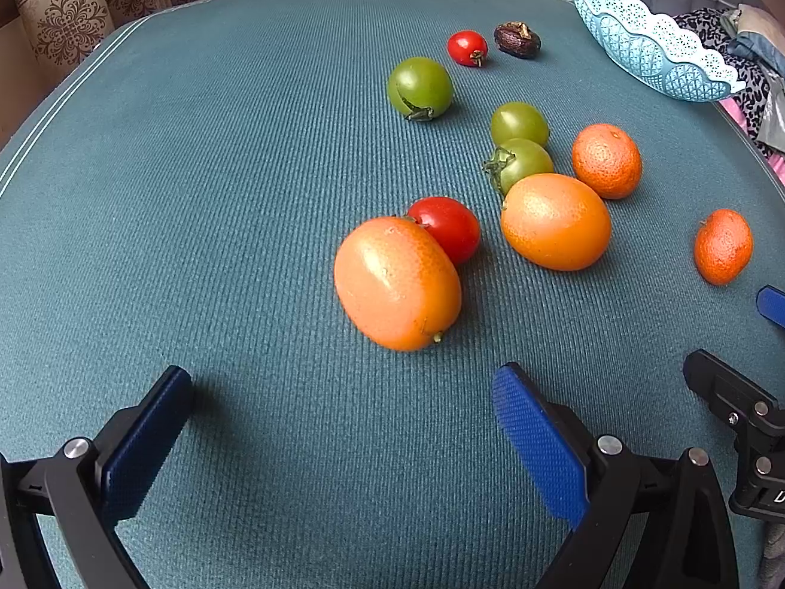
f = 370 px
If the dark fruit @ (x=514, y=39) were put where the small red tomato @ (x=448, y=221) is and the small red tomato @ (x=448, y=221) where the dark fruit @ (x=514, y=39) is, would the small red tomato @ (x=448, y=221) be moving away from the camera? yes
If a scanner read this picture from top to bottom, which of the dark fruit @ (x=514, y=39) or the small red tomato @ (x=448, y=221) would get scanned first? the dark fruit
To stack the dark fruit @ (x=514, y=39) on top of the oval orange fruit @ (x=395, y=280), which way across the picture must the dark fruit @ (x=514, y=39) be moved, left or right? left
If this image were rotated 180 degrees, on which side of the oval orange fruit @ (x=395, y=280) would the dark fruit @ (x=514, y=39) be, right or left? left
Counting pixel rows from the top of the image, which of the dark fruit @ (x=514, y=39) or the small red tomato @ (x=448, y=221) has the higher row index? the small red tomato
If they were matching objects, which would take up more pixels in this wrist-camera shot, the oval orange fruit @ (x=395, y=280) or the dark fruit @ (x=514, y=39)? the oval orange fruit
